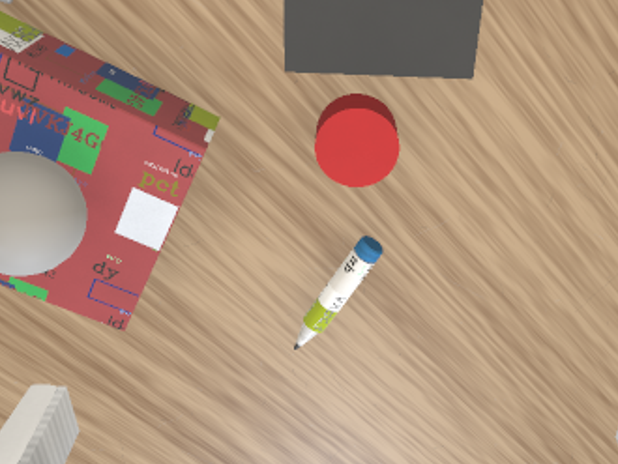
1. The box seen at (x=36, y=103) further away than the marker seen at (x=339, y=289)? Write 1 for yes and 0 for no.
0
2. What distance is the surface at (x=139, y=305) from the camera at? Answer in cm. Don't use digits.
Forty-one centimetres
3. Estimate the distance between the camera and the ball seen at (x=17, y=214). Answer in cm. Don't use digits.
Twenty-eight centimetres
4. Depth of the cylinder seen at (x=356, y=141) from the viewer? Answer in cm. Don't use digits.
Thirty-three centimetres
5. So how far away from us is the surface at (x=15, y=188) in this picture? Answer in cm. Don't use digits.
Twenty-eight centimetres
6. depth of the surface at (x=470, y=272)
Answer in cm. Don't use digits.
Thirty-nine centimetres
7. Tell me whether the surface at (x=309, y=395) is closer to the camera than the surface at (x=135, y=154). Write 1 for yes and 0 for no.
0
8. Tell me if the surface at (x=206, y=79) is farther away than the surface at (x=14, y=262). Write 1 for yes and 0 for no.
1
